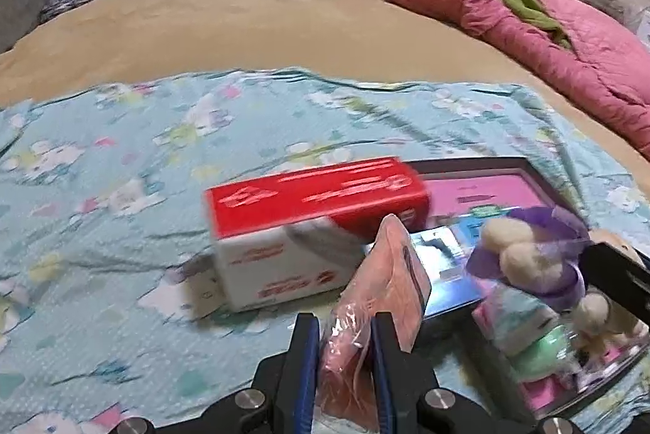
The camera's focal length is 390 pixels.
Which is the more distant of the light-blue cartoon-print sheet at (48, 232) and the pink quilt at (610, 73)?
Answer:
The pink quilt.
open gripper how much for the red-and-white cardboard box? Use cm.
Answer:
10.3 cm.
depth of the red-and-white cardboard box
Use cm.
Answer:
27.5 cm.
